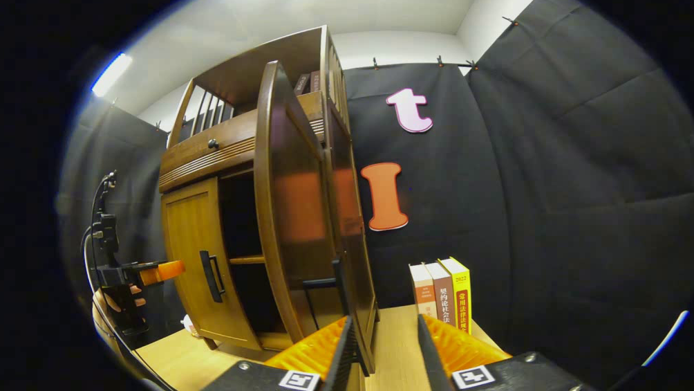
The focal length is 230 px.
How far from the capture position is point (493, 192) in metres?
0.884

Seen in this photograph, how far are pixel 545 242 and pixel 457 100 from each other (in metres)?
0.929

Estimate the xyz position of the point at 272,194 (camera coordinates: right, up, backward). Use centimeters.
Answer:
(-5.0, 0.1, -14.3)

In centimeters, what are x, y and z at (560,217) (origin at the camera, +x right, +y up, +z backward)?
(79.9, -7.4, -54.3)

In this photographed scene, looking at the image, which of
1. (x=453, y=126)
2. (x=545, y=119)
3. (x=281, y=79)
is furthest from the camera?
(x=453, y=126)

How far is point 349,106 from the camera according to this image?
1.086 meters

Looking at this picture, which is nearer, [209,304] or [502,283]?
[209,304]

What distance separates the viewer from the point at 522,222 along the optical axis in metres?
0.760

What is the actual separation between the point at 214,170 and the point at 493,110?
1243 millimetres

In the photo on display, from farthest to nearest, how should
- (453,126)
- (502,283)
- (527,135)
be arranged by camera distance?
(453,126)
(502,283)
(527,135)

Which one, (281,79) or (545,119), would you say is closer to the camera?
(281,79)

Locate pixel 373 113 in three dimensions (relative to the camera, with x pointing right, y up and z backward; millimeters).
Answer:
(122, 481, -1060)

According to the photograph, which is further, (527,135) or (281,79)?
(527,135)

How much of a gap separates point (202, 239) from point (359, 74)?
1220 millimetres

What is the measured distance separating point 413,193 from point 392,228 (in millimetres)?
202

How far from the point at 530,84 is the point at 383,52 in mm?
979

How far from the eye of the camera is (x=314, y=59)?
76.1cm

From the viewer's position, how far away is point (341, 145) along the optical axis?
607mm

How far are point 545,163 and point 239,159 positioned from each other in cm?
104.0

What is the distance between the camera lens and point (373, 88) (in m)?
1.094

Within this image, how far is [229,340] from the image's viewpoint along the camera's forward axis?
451 millimetres

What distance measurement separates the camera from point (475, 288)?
82.6 cm

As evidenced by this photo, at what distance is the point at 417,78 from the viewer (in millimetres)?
1073
